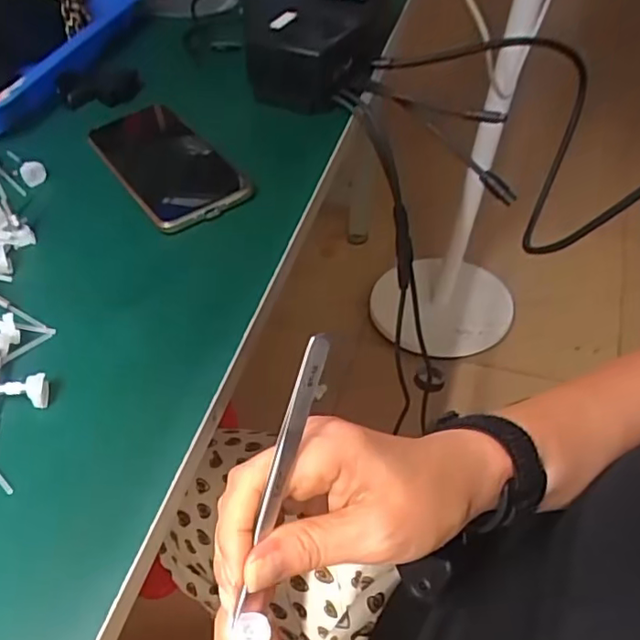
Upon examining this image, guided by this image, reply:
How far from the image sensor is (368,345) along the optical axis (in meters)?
1.379

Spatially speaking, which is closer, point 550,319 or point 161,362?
point 161,362

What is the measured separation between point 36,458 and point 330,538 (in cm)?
16.8

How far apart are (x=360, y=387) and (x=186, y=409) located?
1093mm

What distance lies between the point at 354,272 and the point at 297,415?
1.278 m

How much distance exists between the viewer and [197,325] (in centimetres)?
36.8

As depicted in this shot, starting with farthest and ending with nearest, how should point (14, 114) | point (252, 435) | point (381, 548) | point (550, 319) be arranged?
point (550, 319) > point (252, 435) > point (14, 114) > point (381, 548)

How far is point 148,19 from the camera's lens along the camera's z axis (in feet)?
2.010

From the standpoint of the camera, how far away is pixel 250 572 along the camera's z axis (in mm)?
216

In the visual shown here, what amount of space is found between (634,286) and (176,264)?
1.282 meters

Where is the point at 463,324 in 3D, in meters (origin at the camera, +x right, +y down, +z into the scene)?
(0.280, 0.025, 1.284)

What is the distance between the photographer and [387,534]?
0.233 metres

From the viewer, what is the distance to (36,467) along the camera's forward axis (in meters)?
0.282

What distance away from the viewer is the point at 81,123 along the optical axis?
20.74 inches

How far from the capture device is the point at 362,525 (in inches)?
9.19

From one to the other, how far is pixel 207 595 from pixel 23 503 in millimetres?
338

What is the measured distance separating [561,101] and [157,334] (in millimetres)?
1265

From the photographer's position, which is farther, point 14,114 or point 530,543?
point 14,114

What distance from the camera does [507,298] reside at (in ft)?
4.484

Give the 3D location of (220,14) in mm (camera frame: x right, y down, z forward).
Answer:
(-102, -284, 604)

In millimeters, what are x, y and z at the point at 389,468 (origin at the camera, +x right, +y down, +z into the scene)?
(28, 64, 243)

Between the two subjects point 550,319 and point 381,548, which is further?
point 550,319

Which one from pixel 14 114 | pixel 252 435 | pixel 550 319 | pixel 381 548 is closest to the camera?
pixel 381 548
